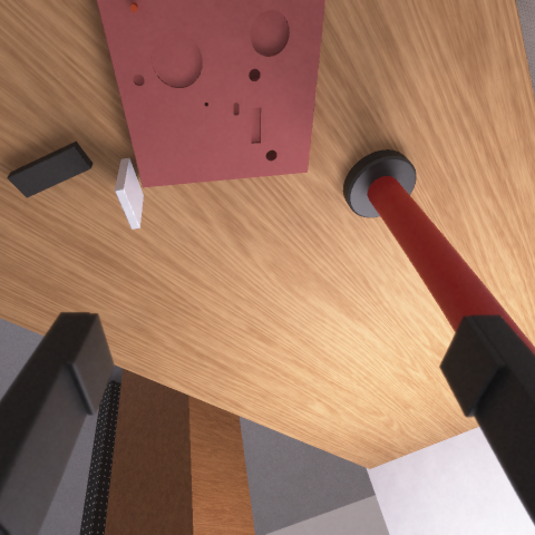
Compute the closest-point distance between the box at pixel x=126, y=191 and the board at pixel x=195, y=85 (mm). 6mm
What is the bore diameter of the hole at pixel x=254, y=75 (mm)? 11mm
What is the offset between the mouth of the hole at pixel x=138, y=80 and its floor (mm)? 4mm
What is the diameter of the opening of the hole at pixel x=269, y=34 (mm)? 36mm
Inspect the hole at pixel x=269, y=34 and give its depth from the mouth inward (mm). 5mm
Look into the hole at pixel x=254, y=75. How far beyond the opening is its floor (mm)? 8mm
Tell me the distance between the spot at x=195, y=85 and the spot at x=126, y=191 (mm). 123mm
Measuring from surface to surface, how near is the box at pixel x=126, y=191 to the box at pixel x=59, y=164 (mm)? 31mm
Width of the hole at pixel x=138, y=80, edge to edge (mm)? 10mm
